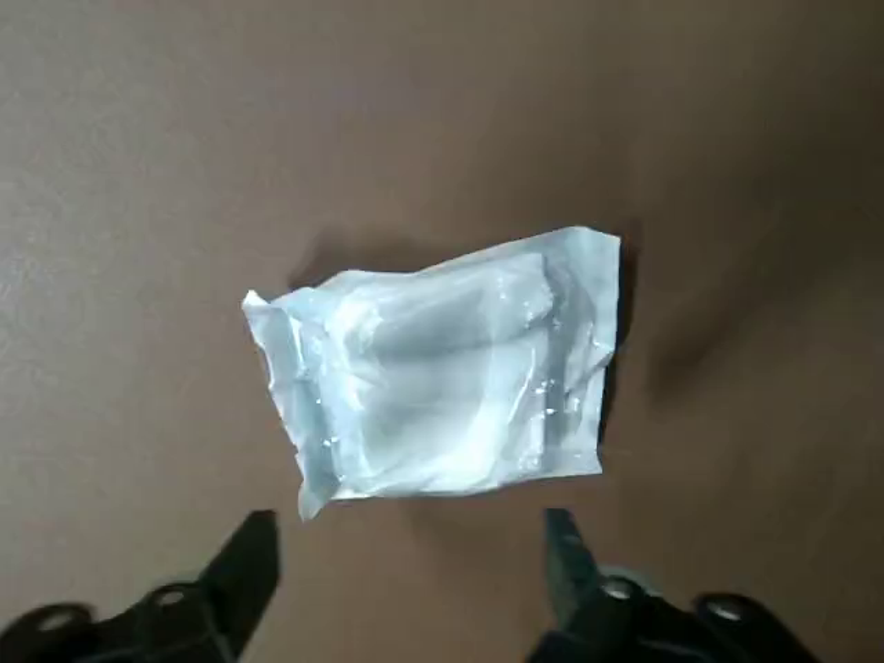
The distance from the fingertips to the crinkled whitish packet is 1.8 in.
